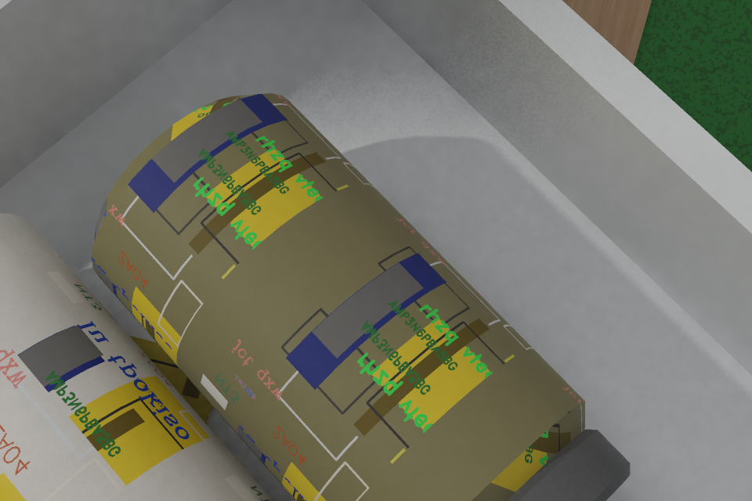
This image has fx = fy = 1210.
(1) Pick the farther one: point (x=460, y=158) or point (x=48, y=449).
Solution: point (x=460, y=158)
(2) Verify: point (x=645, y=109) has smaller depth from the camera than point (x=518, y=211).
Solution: Yes
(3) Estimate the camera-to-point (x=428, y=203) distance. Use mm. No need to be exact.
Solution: 359
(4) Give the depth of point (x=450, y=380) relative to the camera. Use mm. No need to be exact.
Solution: 274
